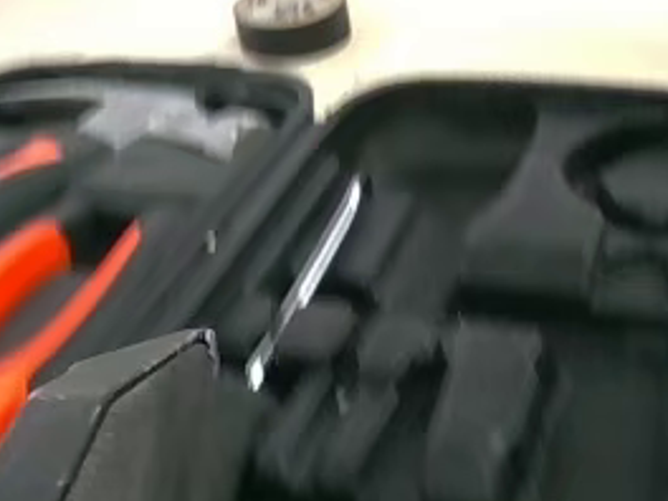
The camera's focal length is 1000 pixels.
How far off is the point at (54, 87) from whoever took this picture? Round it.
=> About 0.38m.
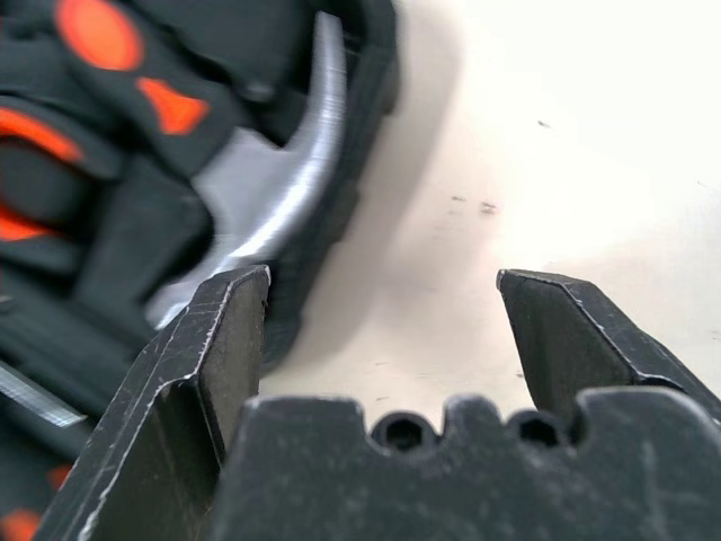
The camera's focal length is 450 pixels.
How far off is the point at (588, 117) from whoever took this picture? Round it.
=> About 0.13m.
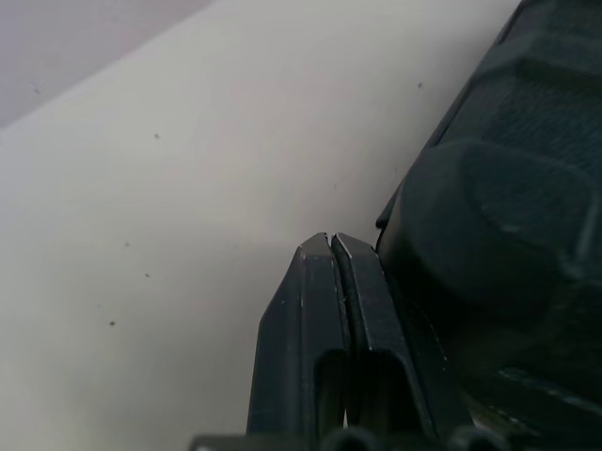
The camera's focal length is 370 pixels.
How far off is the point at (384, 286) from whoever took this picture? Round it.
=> About 0.07m.
